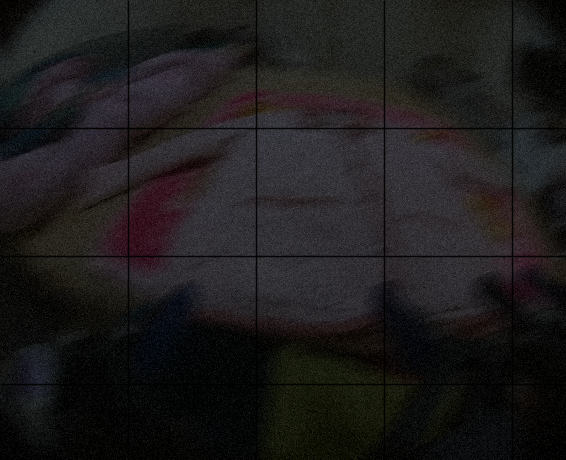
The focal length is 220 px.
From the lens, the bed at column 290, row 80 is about 116.7 cm away.
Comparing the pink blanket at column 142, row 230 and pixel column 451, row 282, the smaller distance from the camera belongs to pixel column 451, row 282.
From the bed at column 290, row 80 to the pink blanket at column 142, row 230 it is 129.4 cm.
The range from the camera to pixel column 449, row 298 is 21.9 cm.
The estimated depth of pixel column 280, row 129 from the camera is 53.0 cm.
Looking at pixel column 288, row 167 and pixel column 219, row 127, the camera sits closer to pixel column 288, row 167.
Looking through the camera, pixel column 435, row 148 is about 48.3 cm away.
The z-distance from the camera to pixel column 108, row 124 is 43.5 cm.
